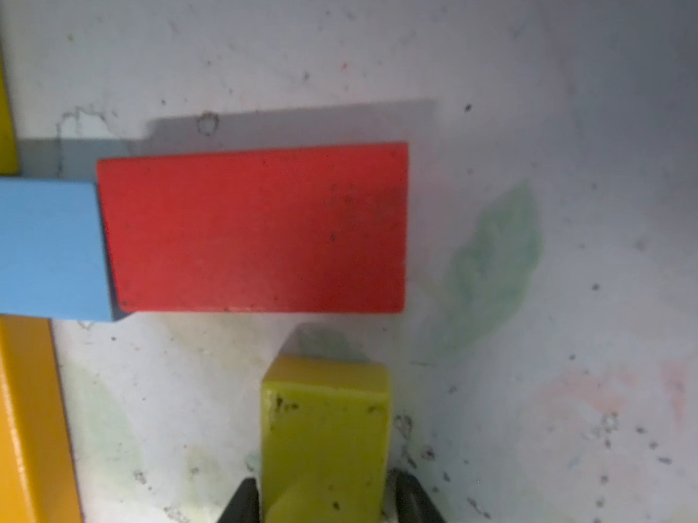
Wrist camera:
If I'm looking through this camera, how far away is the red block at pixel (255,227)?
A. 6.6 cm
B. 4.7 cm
A
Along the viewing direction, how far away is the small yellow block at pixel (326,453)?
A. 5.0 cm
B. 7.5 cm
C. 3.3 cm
B
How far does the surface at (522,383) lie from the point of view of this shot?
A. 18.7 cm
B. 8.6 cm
B
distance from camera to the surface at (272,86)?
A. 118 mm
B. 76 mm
B
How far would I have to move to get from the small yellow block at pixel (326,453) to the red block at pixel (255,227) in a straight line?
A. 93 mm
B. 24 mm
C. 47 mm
C
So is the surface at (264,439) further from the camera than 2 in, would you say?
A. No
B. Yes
B
